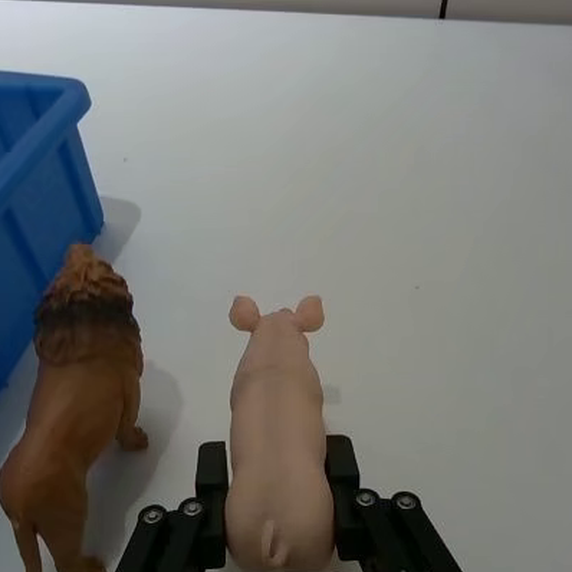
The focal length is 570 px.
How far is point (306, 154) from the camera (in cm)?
32.6
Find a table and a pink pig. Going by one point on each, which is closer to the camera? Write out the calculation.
Table: pixel (522, 184), depth ≈ 29.8 cm
Pink pig: pixel (276, 398), depth ≈ 16.1 cm
Comparison: 16.1 < 29.8
Closer: pink pig
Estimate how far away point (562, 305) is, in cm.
24.4
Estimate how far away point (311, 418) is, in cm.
16.0
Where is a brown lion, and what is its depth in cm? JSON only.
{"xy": [84, 398], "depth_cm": 16.8}
